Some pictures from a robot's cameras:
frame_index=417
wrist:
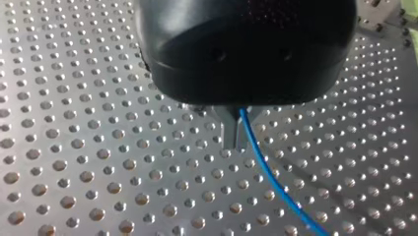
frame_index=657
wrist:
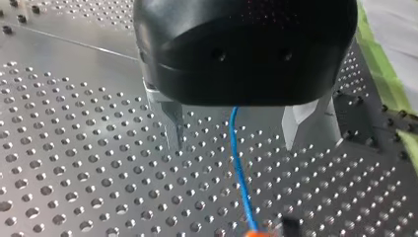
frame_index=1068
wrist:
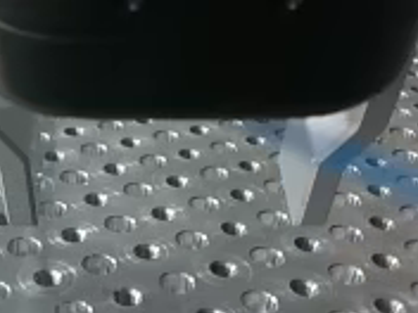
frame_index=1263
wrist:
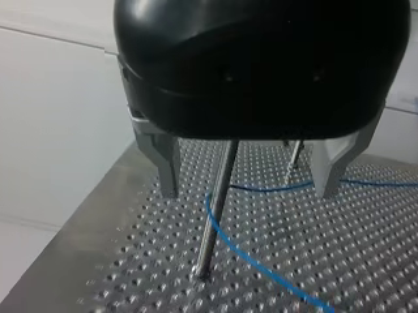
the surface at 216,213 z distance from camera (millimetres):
314
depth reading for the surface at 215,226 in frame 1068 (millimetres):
201
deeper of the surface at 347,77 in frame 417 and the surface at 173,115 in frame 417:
surface at 347,77 in frame 417
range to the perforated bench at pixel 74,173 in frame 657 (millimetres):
252
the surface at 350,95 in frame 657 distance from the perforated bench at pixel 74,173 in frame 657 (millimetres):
365
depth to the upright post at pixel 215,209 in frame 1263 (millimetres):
313
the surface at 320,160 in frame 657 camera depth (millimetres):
328
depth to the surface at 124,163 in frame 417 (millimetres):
213
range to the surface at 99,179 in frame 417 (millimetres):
201
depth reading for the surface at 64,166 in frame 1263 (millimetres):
1361
